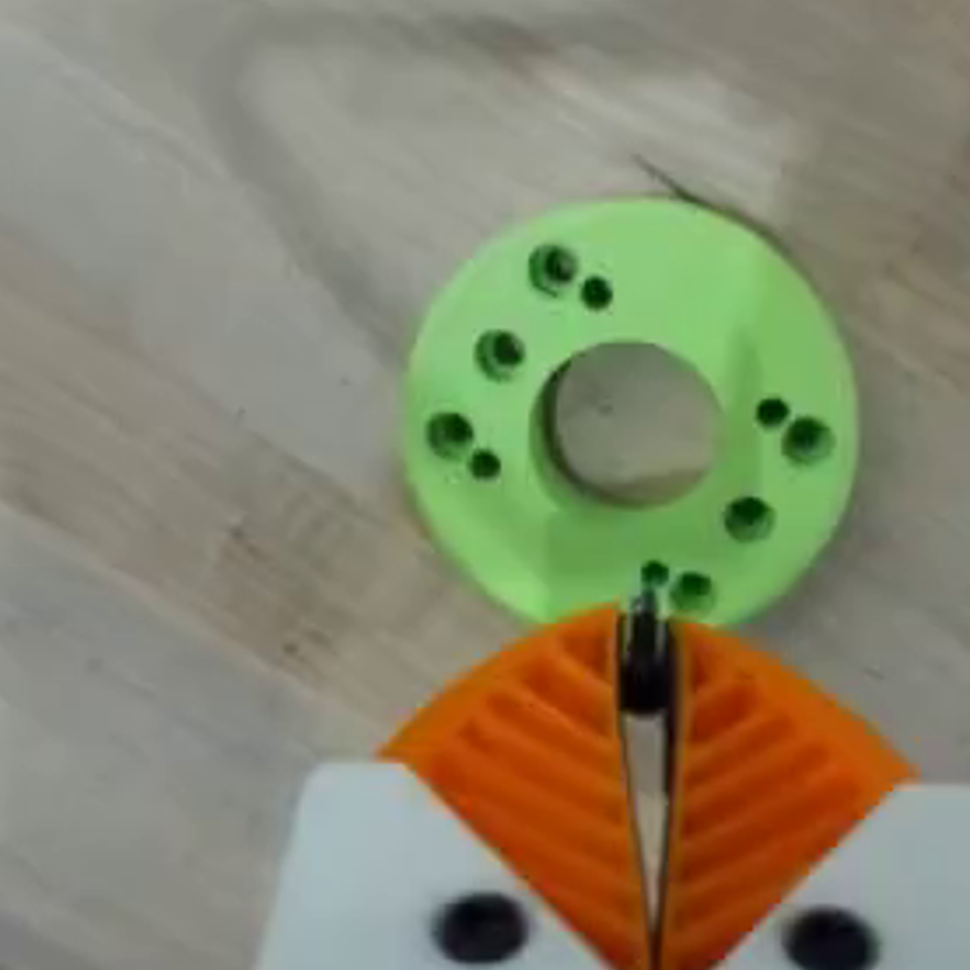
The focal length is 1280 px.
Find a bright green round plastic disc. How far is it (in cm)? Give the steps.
Pixel: (649, 271)
Edges: (404, 411), (856, 411)
Apparent span = 856 - 404 = 452 px
Actual span: about 8.7 cm
Distance = focal length * actual span / apparent span = 1280 * 8.7 / 452 = 24.6 cm
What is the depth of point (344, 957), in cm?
13.6
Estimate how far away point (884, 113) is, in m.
0.244
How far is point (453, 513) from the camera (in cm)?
25.5
